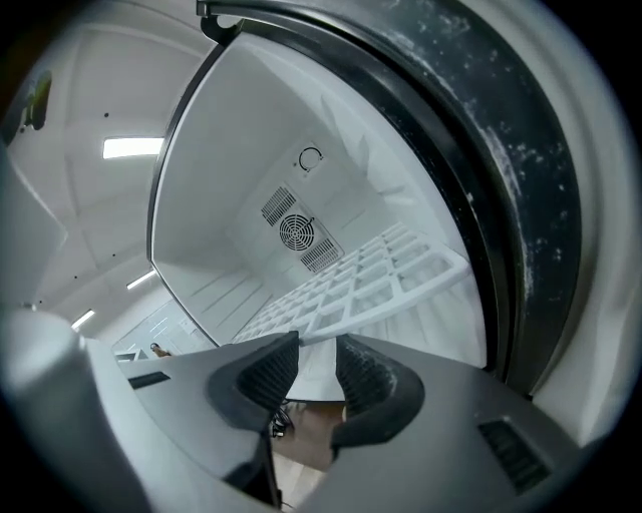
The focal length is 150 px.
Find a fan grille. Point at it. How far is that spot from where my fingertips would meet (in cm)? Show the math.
Where the fingertips would meet: pixel (309, 327), depth ≈ 10.7 cm
Fan grille: pixel (294, 232), depth ≈ 32.2 cm
Ahead = object depth - fingertip depth = 32.2 - 10.7 = 21.5 cm
Right of the fingertips ≈ -4.6 cm
Down from the fingertips ≈ -10.5 cm
Total distance = sqrt(ahead^2 + right^2 + down^2) = sqrt(21.5^2 + (-4.6)^2 + (-10.5)^2) = 24.4 cm
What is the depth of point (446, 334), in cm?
17.0
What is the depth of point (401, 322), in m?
0.25
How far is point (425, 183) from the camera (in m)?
0.07
